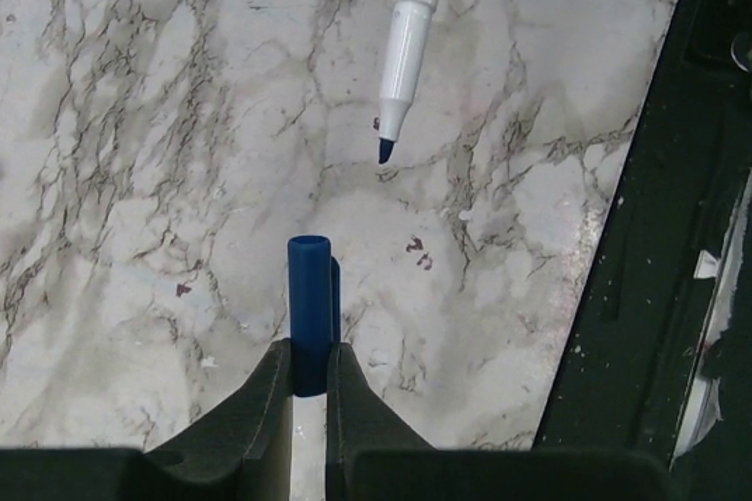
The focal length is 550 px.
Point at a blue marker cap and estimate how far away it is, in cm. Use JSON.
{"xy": [310, 303], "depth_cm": 13.7}
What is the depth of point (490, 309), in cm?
29.7
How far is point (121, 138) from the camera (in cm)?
34.9
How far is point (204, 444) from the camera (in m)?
0.081
